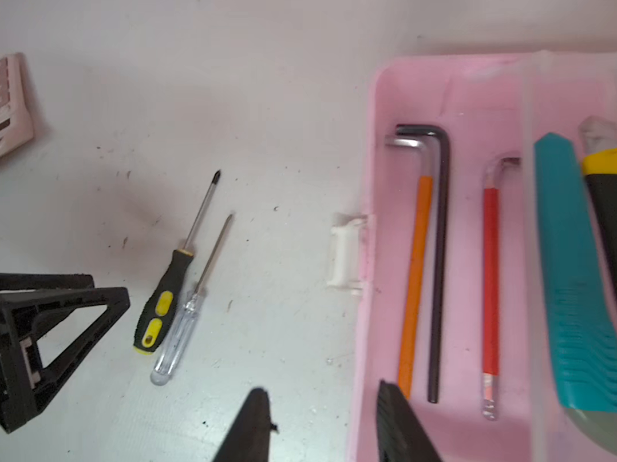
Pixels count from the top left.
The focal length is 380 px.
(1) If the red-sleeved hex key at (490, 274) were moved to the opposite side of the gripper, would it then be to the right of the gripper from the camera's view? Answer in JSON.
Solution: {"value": "no"}
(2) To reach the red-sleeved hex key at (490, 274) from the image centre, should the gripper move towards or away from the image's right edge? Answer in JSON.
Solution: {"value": "towards"}
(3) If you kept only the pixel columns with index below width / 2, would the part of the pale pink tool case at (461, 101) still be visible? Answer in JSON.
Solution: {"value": "no"}
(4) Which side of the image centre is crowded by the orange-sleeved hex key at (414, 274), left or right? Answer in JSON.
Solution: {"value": "right"}
